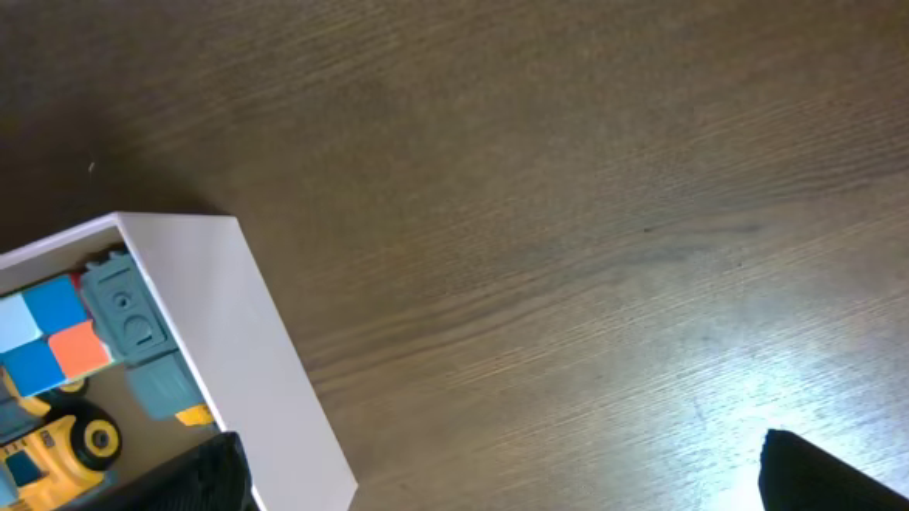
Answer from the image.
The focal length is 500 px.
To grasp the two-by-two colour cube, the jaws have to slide left.
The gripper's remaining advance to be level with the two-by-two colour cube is 5.5 inches.
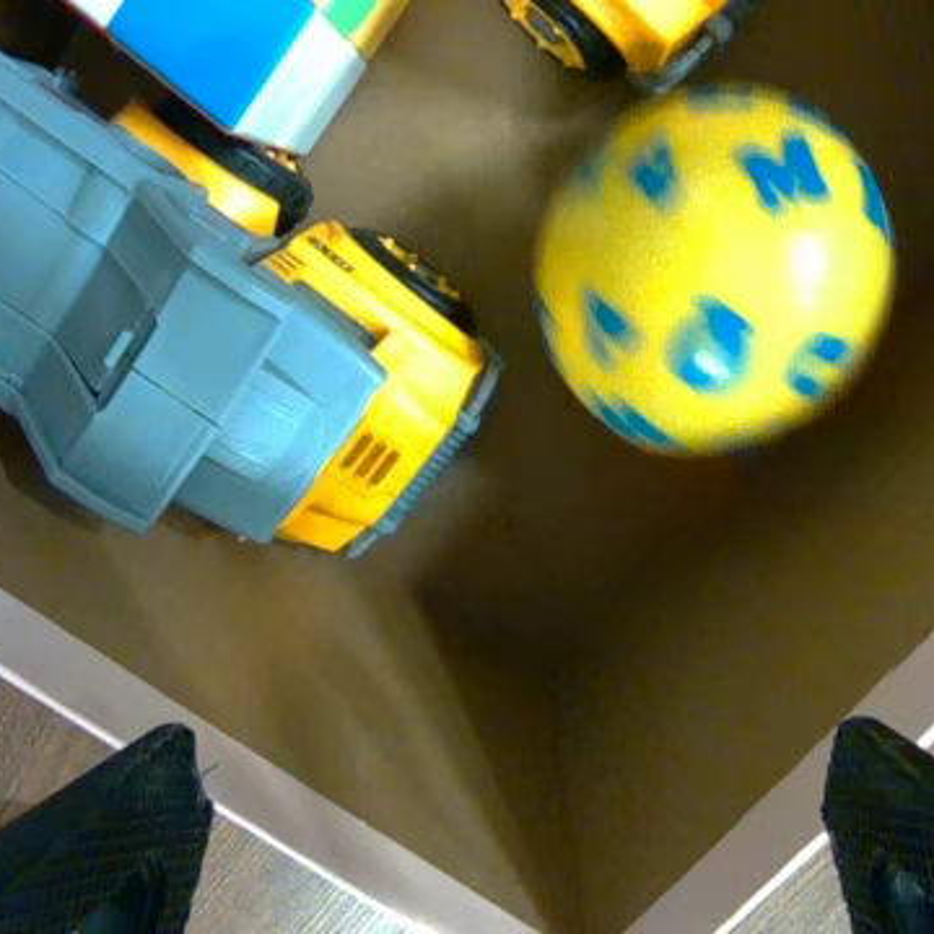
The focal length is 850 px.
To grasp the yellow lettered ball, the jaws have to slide right.
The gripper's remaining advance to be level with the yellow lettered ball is 2.5 inches.
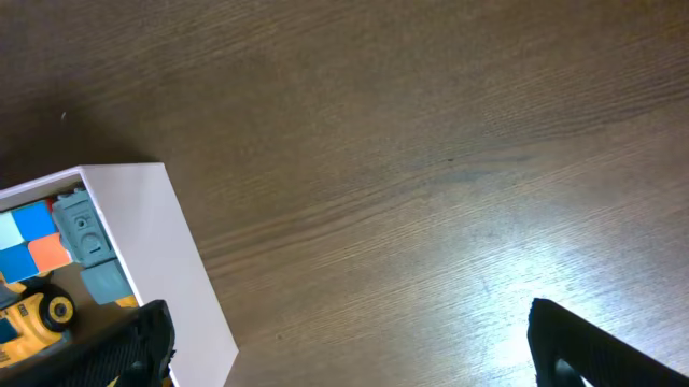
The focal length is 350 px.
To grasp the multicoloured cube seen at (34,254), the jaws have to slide left.
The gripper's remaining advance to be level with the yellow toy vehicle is 5.3 inches.
